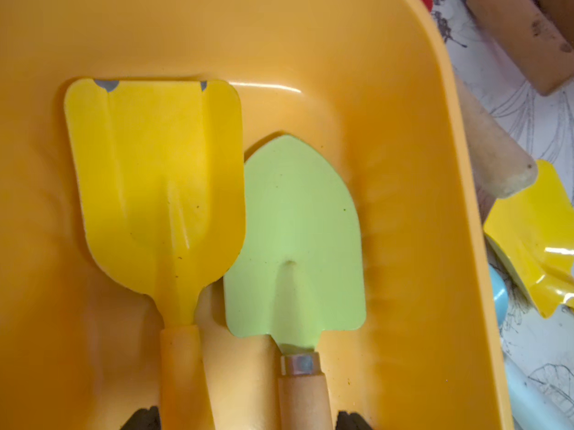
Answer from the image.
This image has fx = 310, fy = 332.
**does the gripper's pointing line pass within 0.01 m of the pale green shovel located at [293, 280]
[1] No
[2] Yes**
1

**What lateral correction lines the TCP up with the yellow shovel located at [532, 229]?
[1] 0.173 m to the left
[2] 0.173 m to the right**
2

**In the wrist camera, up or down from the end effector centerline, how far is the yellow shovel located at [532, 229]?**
0.015 m up.

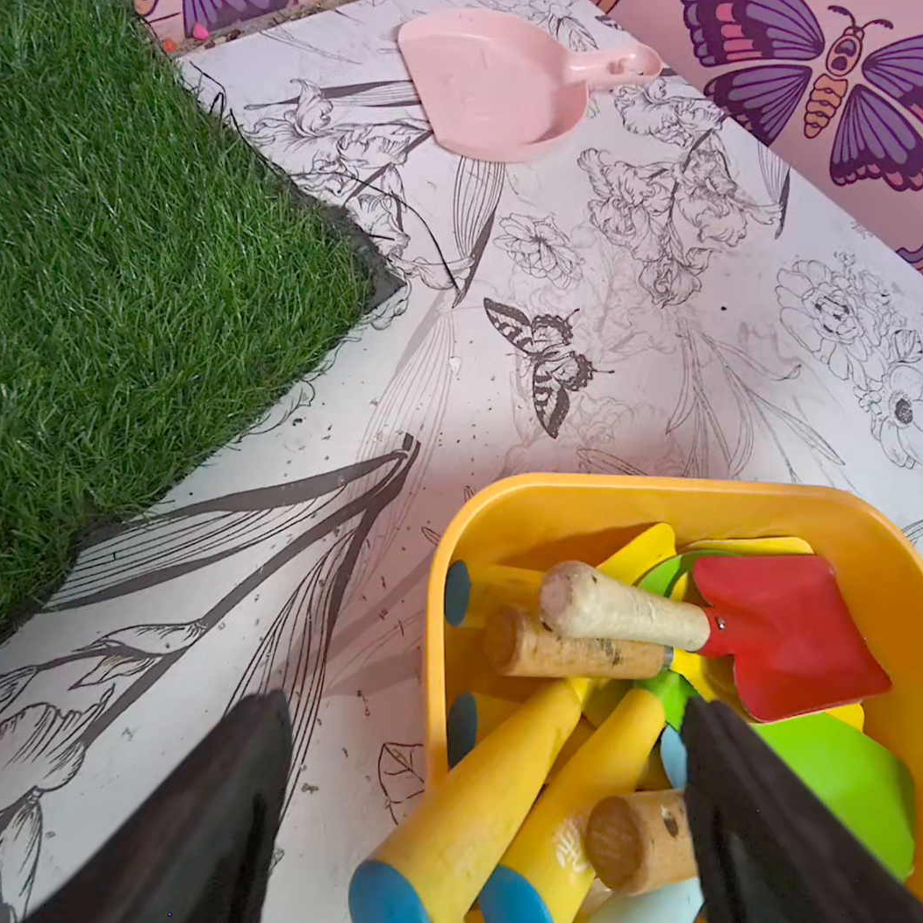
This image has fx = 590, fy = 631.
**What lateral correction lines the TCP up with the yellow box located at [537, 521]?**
0.018 m to the right.

